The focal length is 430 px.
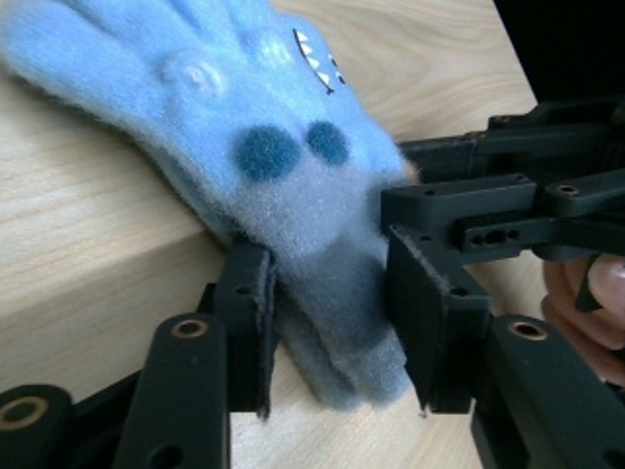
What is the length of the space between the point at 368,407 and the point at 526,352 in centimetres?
7.7

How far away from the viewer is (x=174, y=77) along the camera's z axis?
91 mm

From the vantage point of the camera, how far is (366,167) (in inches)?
4.88

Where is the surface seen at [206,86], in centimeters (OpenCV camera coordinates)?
(-2.4, -3.3, 9.4)

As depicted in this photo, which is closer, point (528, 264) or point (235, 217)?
point (235, 217)

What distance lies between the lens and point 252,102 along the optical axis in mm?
102

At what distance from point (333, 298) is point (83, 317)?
2.20 inches

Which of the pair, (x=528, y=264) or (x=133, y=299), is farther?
(x=528, y=264)

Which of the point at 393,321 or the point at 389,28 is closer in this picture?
the point at 393,321

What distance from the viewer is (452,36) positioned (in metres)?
0.280

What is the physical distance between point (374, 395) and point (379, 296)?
0.028 metres

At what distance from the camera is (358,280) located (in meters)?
0.106

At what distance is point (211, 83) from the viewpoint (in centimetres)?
9.5

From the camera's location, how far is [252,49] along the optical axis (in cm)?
11.1

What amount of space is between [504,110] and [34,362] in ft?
1.062

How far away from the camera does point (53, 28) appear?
0.080 meters

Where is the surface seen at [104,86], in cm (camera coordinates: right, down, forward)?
(-4.2, -3.0, 8.3)
